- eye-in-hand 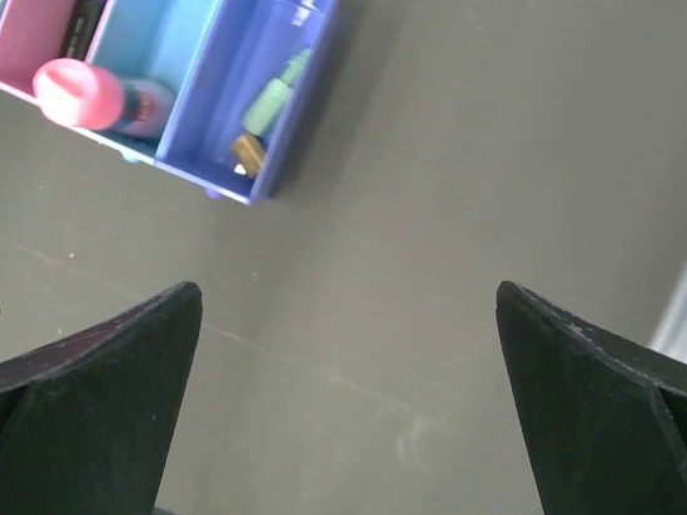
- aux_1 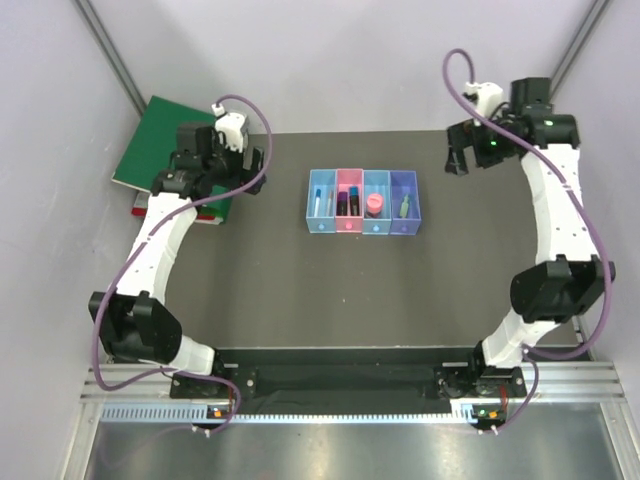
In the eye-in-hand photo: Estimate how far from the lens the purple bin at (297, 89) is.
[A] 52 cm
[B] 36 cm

[B]

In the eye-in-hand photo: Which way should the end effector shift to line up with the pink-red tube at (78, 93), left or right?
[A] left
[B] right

[A]

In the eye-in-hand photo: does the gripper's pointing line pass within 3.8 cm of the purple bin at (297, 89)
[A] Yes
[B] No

[B]

